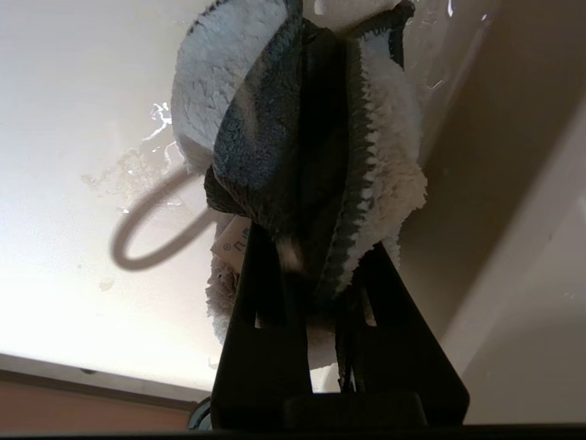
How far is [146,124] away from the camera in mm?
156

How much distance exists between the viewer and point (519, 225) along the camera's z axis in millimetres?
118

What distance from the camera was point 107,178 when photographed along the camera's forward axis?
0.162 meters

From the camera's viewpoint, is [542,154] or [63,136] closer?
[542,154]

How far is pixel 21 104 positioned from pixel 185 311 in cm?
11.2

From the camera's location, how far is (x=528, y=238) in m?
0.120

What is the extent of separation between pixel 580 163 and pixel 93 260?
0.183 meters

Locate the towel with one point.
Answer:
[271, 134]

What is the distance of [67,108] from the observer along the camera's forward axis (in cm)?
15.1

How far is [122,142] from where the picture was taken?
0.518 feet

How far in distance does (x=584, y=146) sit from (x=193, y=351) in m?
0.177

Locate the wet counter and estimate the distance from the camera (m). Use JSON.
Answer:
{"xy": [2, 152], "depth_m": 0.154}

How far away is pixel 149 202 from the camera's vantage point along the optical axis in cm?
16.8

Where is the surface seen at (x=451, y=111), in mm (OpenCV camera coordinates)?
(57, -39, 147)

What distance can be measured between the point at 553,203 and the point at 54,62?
0.176m

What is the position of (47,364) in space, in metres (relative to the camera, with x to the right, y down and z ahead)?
(-0.125, 0.074, 0.193)

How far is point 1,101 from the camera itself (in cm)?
14.7
